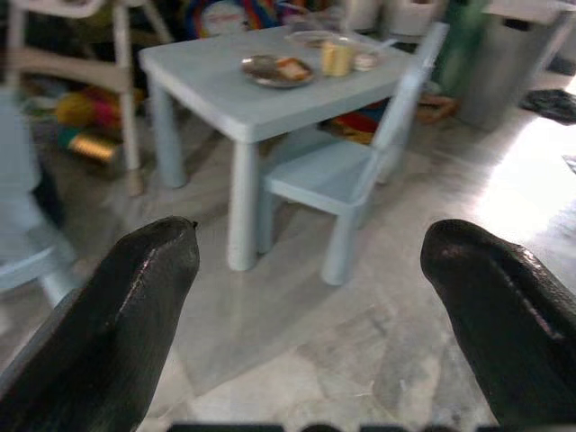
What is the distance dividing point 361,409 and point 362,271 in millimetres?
365

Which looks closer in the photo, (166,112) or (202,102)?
(202,102)

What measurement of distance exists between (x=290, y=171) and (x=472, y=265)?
0.824 metres

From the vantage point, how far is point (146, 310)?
2.72 inches

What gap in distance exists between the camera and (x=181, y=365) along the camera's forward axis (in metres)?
0.826

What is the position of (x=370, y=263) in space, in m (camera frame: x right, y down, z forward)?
(0.232, 0.135, 1.063)

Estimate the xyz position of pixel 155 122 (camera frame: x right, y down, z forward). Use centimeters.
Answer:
(-39.3, -27.3, 106.6)

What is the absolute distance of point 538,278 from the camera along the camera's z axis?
0.220 feet

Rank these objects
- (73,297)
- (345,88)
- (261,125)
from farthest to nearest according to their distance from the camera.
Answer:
(345,88) > (261,125) > (73,297)

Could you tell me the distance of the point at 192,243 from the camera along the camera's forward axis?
98mm

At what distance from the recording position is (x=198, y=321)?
2.937 ft

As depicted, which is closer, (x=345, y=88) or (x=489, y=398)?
(x=489, y=398)

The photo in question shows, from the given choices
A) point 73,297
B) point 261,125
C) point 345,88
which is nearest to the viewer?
point 73,297

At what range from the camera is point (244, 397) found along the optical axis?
79.7 centimetres

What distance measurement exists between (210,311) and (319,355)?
0.288 meters

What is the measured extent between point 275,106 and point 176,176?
531 mm

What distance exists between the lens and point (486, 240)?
0.080 metres

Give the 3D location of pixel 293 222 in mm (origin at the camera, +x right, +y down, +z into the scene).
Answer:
(12, 20, 1162)

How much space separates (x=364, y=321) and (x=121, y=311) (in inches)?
36.57

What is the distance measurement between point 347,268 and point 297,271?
141 mm

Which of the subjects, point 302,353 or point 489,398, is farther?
point 302,353

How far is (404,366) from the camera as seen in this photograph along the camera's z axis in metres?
0.857

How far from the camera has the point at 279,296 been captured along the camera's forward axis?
95.9 cm
